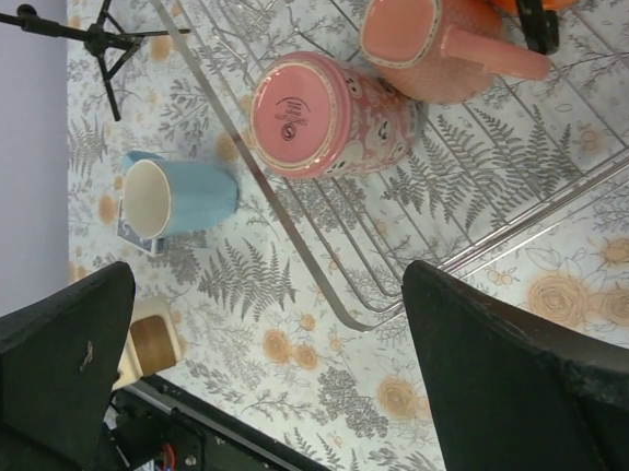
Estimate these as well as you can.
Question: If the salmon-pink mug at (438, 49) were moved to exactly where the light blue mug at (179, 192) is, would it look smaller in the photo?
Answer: Yes

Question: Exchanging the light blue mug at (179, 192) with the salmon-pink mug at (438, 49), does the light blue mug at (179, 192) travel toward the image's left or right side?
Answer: Right

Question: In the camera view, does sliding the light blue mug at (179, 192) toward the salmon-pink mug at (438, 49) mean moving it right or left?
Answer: Right

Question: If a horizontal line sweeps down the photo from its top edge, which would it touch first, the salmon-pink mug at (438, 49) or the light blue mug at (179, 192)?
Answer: The salmon-pink mug

